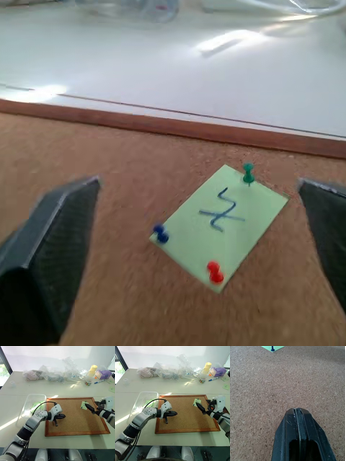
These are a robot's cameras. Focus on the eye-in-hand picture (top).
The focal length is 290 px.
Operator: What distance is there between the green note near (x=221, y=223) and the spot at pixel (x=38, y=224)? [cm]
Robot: 13.0
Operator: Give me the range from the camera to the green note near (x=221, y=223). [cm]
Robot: 17.7
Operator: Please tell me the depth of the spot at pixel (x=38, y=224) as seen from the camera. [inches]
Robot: 2.5
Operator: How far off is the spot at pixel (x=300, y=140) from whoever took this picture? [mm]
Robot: 216
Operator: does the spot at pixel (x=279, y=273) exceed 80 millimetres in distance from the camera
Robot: yes
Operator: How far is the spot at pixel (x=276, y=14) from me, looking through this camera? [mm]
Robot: 363
